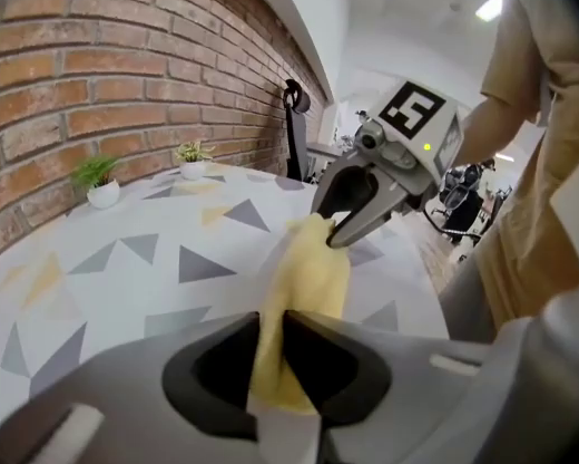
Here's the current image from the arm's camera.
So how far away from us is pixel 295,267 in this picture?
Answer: 142 mm
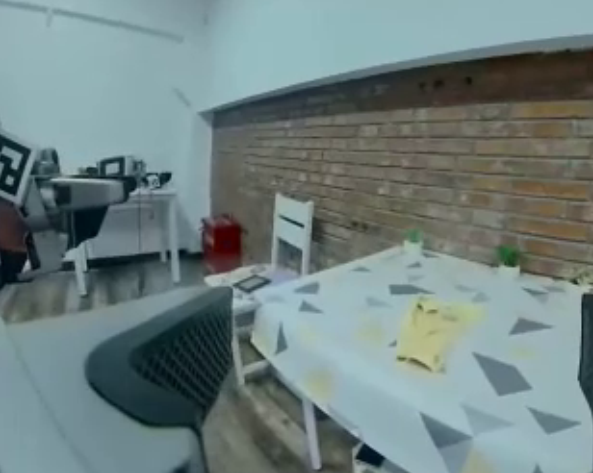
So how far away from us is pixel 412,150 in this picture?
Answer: 966 mm
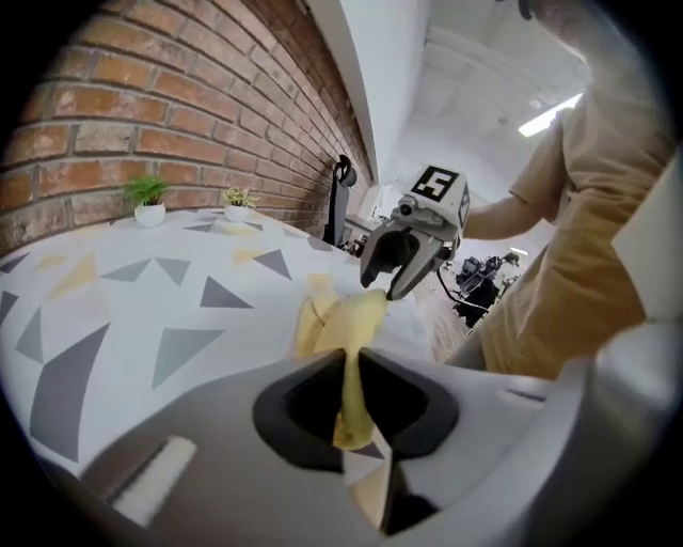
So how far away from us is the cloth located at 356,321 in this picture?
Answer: 131 mm
